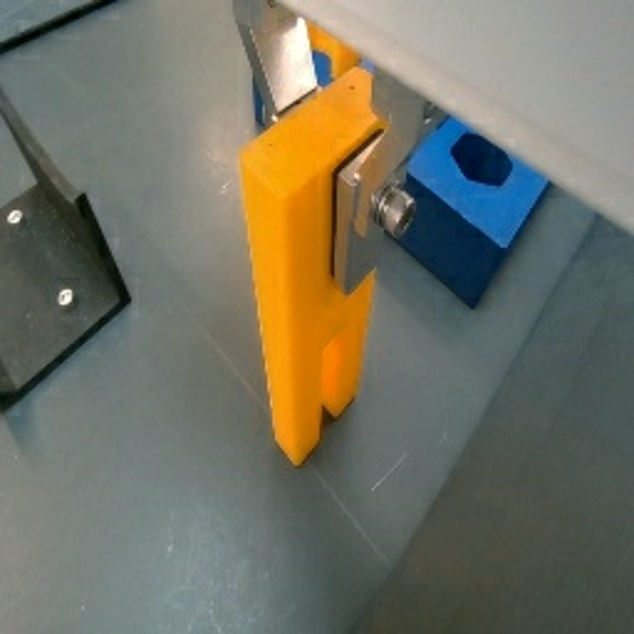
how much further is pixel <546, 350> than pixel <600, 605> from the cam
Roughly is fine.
About 10 centimetres.
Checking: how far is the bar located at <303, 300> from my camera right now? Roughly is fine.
Roughly 15 centimetres from the viewpoint.
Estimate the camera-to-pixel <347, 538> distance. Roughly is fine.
That's 21 centimetres.
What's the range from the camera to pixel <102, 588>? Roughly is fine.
Somewhere near 19 centimetres.
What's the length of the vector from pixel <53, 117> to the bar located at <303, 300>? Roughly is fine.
Looks like 33 centimetres.
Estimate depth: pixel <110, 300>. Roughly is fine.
About 26 centimetres from the camera.
